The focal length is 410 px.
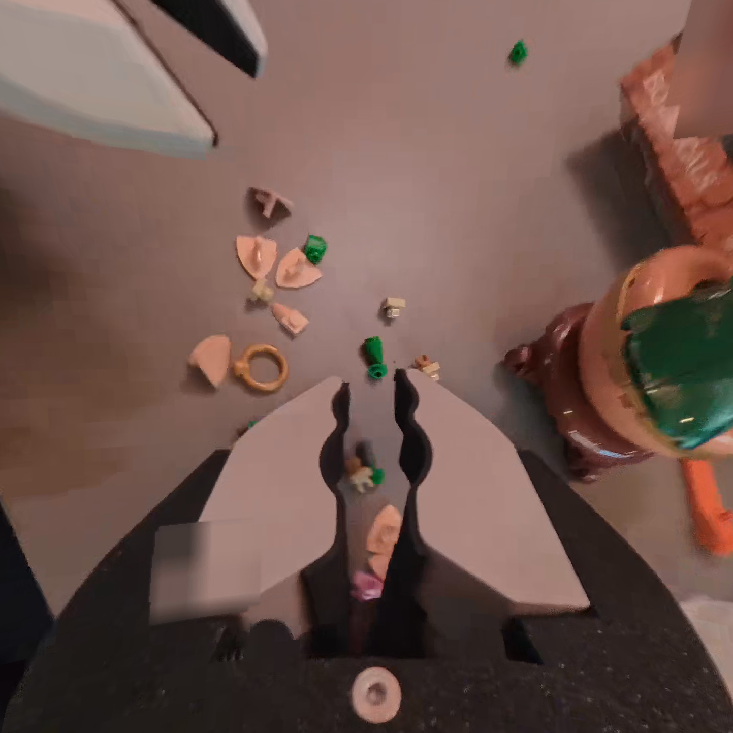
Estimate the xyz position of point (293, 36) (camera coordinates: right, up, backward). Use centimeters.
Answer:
(-3.5, 15.8, -22.2)

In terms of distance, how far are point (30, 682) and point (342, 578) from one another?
0.045 metres

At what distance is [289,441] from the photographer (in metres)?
0.095

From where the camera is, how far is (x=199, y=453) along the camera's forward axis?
0.148 metres

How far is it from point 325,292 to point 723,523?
9.08 inches

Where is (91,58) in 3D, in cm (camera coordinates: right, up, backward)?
(-4.5, 5.0, -7.6)

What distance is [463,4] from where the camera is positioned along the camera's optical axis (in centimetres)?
27.2

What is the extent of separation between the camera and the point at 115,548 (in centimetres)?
6.9

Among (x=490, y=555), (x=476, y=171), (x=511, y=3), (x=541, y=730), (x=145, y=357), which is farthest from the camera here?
(x=511, y=3)

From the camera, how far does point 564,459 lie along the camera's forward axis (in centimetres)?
19.3

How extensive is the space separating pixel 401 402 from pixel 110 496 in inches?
4.06

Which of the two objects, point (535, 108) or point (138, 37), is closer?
point (138, 37)

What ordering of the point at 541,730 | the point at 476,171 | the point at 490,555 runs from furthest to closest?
1. the point at 476,171
2. the point at 490,555
3. the point at 541,730

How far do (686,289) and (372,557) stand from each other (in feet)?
0.492

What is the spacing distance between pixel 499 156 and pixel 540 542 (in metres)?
0.233

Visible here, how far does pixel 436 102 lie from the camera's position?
24.0cm

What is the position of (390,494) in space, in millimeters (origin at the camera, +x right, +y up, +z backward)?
(10, -54, -163)

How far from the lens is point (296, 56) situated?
8.63 inches

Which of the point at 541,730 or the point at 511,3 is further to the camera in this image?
the point at 511,3

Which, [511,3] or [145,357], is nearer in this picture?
[145,357]

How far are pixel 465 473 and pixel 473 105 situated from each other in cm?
23.9

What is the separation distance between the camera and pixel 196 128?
87mm

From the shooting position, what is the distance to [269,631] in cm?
5.5
